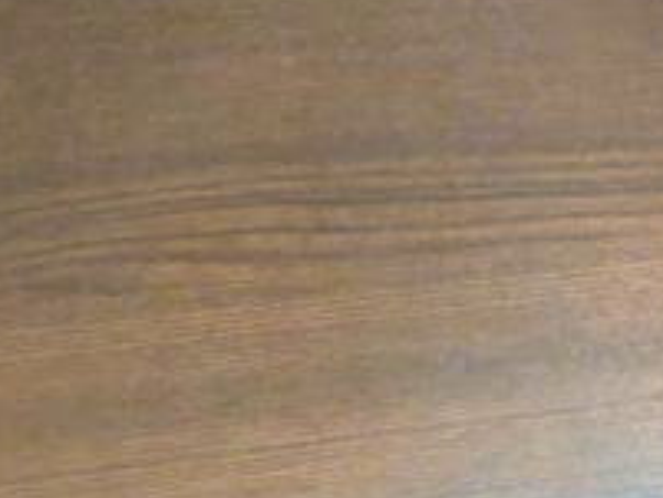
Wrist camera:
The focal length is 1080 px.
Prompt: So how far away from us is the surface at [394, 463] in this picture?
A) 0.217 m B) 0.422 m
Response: B

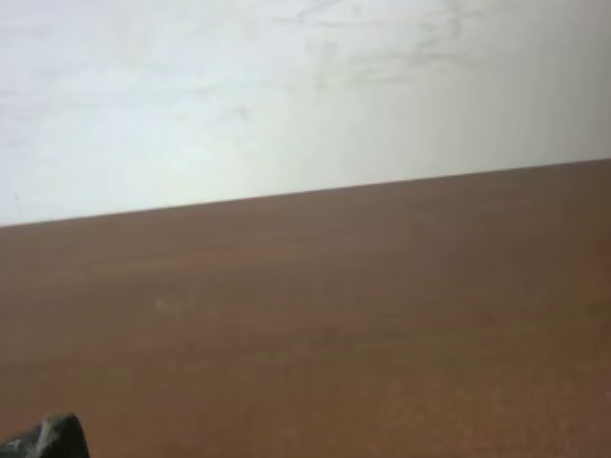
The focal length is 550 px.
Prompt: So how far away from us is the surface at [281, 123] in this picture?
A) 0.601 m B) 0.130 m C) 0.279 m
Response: A

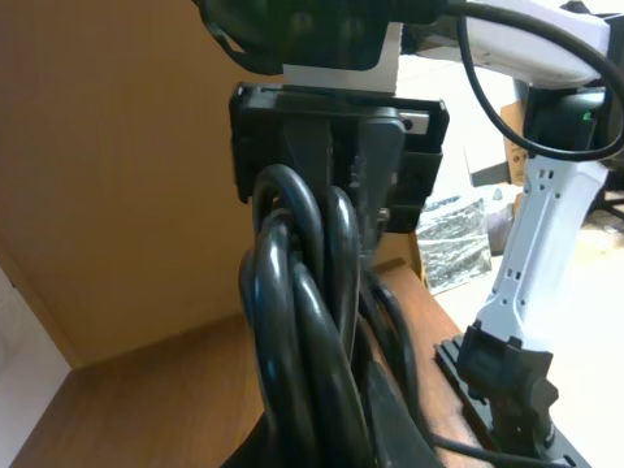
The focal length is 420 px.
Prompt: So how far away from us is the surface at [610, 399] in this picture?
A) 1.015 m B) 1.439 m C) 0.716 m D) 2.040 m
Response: B

